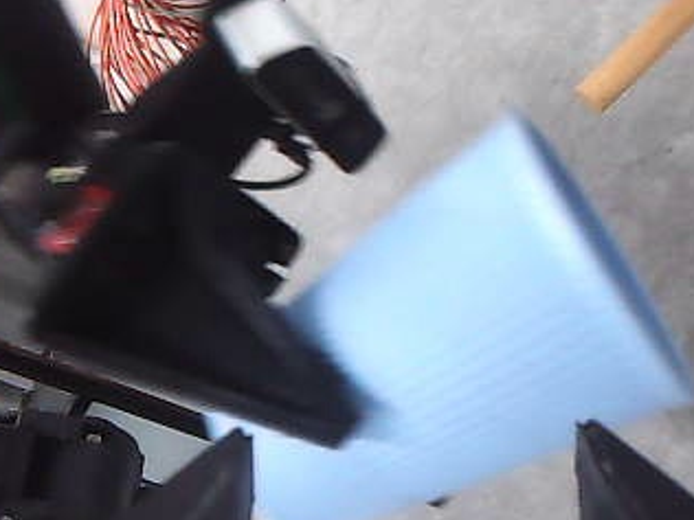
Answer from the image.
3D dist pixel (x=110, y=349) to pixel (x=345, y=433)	0.06 m
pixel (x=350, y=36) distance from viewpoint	0.79 m
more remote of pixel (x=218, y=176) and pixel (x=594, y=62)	pixel (x=594, y=62)
